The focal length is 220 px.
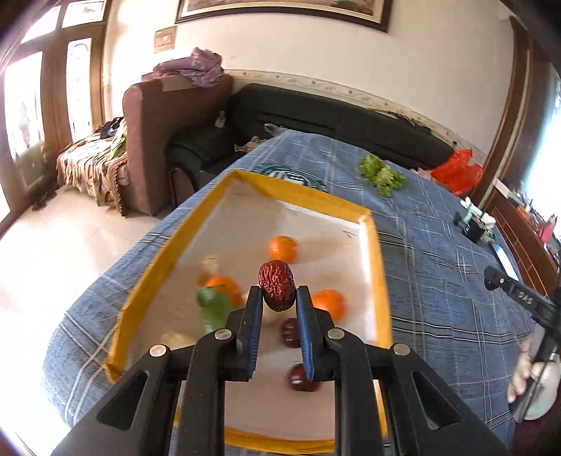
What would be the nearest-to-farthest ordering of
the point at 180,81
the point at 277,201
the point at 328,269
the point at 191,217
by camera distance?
the point at 191,217
the point at 328,269
the point at 277,201
the point at 180,81

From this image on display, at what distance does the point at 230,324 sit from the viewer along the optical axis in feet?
0.29

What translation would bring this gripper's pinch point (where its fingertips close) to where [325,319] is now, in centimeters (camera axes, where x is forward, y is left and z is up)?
(-3.8, -2.1, -0.4)

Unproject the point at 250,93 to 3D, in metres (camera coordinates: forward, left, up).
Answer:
(1.378, 0.222, 1.084)

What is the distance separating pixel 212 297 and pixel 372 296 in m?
0.18

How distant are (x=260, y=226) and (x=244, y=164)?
19.4 centimetres

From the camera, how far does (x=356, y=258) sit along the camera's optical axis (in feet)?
0.95

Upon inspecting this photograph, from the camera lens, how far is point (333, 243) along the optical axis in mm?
303

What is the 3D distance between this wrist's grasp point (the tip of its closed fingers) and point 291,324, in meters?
0.07

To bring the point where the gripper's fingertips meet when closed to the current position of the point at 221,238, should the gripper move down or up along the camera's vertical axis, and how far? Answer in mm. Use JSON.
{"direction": "up", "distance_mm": 32}

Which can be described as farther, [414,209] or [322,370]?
[414,209]

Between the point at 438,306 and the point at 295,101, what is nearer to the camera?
the point at 438,306

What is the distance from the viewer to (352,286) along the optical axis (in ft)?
0.82

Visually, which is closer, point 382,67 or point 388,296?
point 388,296

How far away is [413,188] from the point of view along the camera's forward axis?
536 mm

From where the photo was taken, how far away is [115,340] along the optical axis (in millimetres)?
115

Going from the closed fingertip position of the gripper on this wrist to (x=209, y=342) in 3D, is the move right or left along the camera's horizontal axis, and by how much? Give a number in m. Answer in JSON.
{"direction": "left", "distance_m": 0.027}

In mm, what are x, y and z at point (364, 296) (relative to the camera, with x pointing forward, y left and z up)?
(242, -104, -74)

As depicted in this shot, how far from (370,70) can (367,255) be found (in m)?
1.68

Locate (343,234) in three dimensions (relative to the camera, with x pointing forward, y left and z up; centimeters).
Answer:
(32.2, -9.8, 0.2)

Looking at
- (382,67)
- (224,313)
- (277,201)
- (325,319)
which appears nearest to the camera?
(325,319)

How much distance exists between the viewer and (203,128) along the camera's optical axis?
1.28m

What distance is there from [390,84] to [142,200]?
2.02 metres

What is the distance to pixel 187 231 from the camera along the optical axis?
0.758 ft

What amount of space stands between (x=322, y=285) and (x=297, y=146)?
43.6 cm

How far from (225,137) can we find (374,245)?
1.34 metres

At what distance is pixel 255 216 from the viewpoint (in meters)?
0.31
